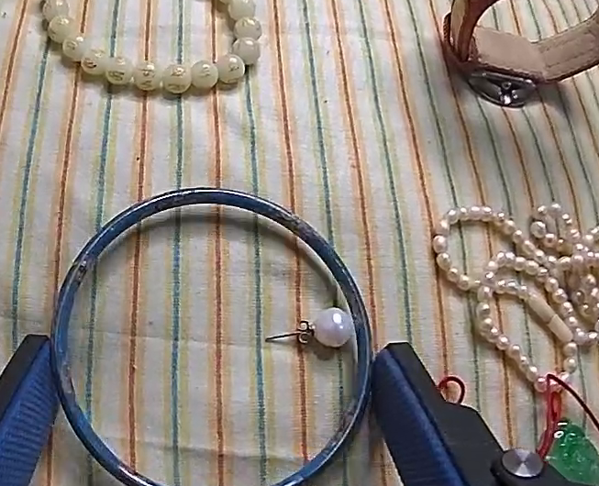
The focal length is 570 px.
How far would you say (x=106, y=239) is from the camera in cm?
12.0

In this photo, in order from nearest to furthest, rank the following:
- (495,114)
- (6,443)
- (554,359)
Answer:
1. (6,443)
2. (554,359)
3. (495,114)

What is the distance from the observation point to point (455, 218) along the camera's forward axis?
0.484ft

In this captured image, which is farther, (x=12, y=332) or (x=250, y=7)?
(x=250, y=7)

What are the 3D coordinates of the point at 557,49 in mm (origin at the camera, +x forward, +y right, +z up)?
(172, 91, 63)

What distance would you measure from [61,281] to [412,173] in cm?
9.3

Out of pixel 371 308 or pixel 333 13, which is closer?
pixel 371 308

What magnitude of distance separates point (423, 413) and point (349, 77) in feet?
0.32

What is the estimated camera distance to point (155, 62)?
0.457 feet

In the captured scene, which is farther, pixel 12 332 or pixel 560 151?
pixel 560 151

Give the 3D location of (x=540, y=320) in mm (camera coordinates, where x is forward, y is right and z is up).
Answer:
(148, 68, -22)

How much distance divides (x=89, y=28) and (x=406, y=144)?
93 mm

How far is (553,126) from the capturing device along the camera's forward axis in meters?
0.17

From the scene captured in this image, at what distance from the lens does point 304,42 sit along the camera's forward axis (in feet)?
0.51

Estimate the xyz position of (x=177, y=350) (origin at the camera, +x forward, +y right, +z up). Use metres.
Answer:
(0.119, -0.026, -0.024)

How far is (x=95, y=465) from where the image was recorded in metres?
0.11

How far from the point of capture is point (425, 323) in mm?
137

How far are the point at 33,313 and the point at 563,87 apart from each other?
0.18 metres

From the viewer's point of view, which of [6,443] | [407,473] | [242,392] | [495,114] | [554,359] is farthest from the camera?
[495,114]

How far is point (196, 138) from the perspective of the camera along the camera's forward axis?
0.447 feet

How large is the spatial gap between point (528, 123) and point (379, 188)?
6.4cm

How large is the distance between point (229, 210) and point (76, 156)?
0.04 m

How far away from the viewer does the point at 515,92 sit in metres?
0.17
